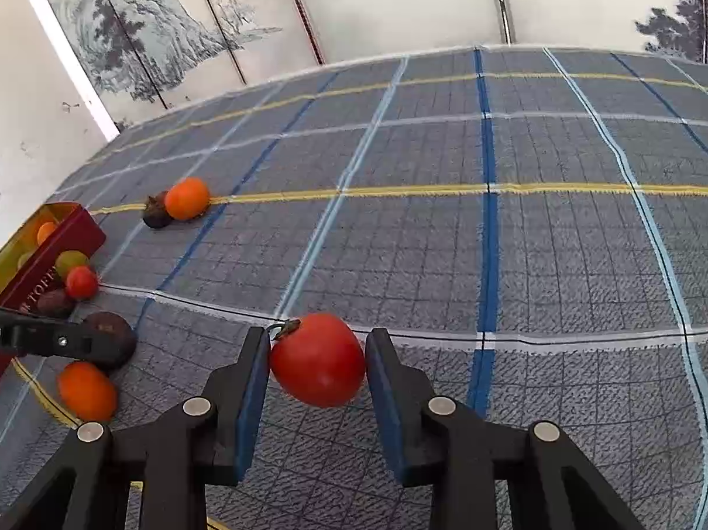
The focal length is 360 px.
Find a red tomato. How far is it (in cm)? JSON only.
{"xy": [318, 361], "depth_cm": 10.7}
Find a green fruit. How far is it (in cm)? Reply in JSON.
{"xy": [68, 258], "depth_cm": 28.2}
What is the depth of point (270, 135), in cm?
38.3
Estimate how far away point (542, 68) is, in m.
0.32
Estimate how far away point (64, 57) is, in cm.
142.5
